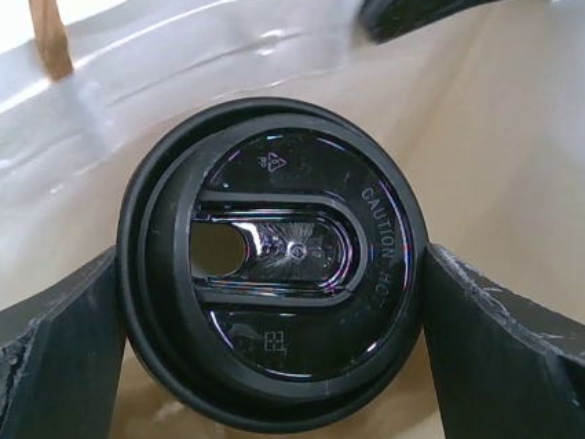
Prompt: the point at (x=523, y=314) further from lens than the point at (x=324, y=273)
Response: nope

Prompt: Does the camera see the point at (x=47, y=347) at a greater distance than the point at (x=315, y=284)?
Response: nope

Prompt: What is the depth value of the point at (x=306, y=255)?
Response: 140 mm

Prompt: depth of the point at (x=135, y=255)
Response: 132 mm

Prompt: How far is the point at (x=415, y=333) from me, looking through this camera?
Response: 146 mm

